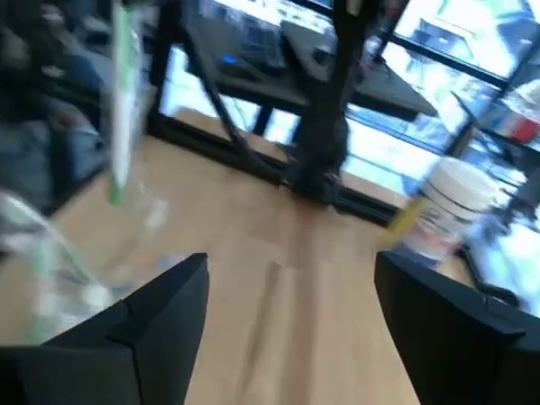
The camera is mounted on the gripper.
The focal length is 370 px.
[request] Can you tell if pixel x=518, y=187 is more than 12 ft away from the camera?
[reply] no
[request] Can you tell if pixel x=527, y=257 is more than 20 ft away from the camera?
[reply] no
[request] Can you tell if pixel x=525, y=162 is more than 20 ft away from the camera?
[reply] no
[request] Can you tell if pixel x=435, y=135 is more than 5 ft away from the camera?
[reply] yes
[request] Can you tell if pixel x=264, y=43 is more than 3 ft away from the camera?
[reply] yes
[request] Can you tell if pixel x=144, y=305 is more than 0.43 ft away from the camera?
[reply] no
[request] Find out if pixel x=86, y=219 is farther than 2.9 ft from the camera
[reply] no
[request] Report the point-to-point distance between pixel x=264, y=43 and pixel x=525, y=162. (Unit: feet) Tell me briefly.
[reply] Close to 7.8 ft.
